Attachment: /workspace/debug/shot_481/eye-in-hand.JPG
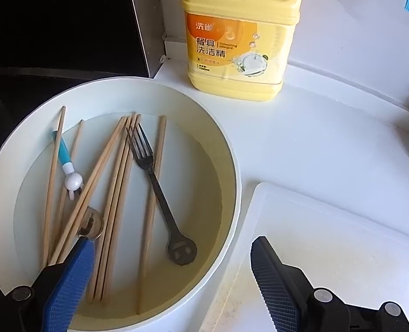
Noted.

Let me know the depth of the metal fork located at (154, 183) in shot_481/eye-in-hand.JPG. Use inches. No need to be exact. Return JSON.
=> {"answer_in": 11}
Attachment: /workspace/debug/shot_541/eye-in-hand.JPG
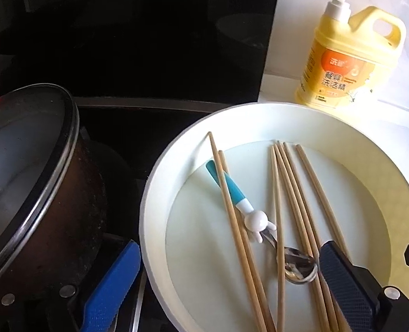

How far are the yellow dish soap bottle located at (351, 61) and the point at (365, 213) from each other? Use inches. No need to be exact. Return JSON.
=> {"answer_in": 8}
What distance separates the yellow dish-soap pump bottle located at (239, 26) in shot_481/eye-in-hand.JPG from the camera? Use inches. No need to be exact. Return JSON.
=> {"answer_in": 11}
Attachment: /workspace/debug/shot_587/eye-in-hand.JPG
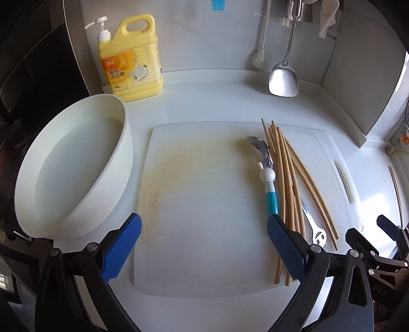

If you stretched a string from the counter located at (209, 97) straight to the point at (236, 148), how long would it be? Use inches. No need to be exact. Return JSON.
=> {"answer_in": 7}
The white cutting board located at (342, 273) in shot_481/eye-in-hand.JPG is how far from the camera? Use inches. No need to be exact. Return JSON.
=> {"answer_in": 10}
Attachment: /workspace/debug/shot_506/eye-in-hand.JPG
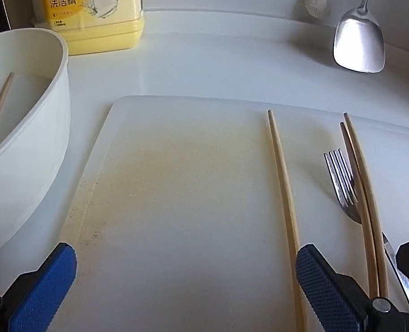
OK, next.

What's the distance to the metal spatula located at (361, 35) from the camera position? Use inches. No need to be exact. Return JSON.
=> {"answer_in": 13}
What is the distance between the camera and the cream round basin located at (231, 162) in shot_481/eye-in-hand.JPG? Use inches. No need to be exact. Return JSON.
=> {"answer_in": 10}
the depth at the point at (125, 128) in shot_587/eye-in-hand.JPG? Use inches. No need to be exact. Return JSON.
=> {"answer_in": 7}
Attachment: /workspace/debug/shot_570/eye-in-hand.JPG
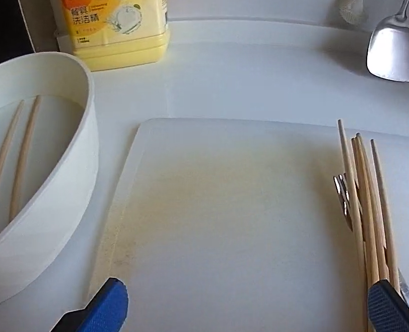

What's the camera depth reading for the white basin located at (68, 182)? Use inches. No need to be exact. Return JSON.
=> {"answer_in": 8}
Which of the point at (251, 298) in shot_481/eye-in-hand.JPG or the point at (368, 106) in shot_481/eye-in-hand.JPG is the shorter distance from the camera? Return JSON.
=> {"answer": "point at (251, 298) in shot_481/eye-in-hand.JPG"}
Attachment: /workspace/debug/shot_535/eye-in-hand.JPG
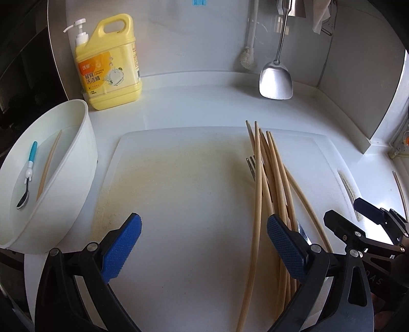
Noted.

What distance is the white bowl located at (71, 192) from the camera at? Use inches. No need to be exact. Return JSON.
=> {"answer_in": 5}
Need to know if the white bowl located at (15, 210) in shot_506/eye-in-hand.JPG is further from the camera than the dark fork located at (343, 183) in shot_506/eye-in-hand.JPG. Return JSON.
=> {"answer": false}
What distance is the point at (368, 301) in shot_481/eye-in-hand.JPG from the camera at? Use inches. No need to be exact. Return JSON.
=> {"answer_in": 9}
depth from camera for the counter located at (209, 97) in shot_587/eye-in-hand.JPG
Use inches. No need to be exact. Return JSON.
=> {"answer_in": 14}
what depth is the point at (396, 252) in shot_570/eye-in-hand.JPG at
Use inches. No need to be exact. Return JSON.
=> {"answer_in": 8}
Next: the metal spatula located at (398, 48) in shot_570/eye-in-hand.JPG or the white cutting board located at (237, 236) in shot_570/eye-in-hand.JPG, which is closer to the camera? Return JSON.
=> {"answer": "white cutting board"}
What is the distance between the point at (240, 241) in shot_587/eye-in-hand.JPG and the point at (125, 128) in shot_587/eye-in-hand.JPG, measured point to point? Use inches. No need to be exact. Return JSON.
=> {"answer_in": 8}
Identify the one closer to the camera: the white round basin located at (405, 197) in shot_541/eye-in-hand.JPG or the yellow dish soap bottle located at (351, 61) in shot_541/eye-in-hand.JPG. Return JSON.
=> {"answer": "white round basin"}
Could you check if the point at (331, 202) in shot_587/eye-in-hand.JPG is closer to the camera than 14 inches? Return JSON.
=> {"answer": true}
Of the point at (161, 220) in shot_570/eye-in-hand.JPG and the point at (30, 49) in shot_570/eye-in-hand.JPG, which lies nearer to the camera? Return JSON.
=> {"answer": "point at (161, 220) in shot_570/eye-in-hand.JPG"}
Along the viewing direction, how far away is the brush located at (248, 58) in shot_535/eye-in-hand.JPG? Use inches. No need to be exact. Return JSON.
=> {"answer_in": 12}
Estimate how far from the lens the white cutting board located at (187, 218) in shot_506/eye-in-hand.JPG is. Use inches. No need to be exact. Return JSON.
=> {"answer_in": 7}
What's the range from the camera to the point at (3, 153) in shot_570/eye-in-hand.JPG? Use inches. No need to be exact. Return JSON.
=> {"answer_in": 11}
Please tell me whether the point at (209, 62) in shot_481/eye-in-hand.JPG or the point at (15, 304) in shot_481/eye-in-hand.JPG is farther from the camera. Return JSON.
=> {"answer": "point at (209, 62) in shot_481/eye-in-hand.JPG"}
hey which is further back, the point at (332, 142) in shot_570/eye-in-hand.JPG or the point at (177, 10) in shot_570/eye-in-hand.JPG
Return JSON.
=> {"answer": "point at (177, 10) in shot_570/eye-in-hand.JPG"}
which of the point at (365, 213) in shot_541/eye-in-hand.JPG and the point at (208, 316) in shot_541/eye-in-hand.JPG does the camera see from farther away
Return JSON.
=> {"answer": "point at (365, 213) in shot_541/eye-in-hand.JPG"}
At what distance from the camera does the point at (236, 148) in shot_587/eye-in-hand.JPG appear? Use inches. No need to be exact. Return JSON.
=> {"answer_in": 10}
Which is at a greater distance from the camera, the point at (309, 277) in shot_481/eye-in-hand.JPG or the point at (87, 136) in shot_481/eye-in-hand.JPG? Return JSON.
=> {"answer": "point at (87, 136) in shot_481/eye-in-hand.JPG"}
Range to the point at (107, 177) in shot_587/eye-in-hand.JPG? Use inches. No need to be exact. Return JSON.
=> {"answer_in": 6}
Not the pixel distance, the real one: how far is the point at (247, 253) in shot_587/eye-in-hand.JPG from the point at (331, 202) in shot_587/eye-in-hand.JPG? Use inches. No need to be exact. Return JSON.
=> {"answer_in": 7}
